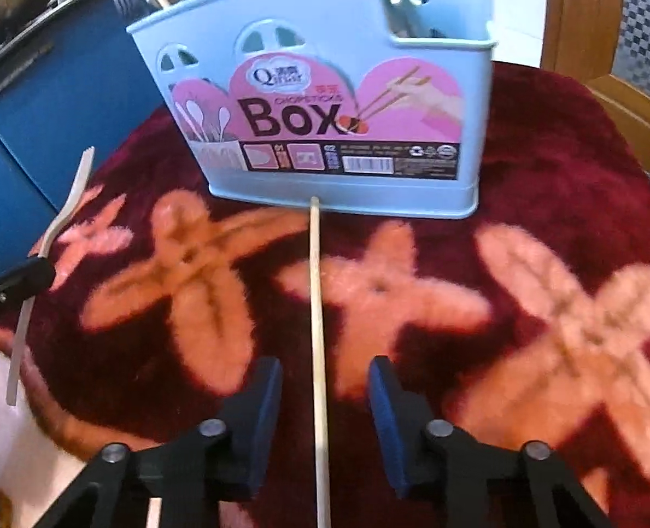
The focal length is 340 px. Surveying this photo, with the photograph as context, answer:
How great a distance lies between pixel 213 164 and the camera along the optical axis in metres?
0.210

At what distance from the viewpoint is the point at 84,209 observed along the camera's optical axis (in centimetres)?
26.6

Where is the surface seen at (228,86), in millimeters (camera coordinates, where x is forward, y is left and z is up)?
(150, 49, 91)

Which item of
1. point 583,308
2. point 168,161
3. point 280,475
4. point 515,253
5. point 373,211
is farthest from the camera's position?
point 168,161

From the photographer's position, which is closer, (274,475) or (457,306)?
(274,475)

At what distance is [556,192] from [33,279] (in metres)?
0.332

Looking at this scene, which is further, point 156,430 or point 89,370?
point 89,370

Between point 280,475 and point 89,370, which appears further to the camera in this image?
point 89,370

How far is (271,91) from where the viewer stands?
0.146 meters

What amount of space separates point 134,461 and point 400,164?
16.9 cm

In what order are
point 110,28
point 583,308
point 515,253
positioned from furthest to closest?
1. point 110,28
2. point 515,253
3. point 583,308

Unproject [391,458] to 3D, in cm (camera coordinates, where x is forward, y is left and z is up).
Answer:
(7.6, -1.8, -5.1)

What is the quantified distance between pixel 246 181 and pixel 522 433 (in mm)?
209

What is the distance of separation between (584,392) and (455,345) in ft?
0.225

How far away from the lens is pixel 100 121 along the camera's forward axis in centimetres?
48.9

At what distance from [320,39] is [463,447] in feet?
0.499

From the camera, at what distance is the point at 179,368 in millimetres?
151

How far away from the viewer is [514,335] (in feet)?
0.445

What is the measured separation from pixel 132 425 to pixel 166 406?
25mm

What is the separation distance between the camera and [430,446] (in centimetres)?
7.2

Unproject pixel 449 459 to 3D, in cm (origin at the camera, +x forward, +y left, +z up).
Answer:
(6.4, -2.9, -4.5)

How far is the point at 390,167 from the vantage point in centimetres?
17.1

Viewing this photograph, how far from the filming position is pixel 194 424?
13.2cm
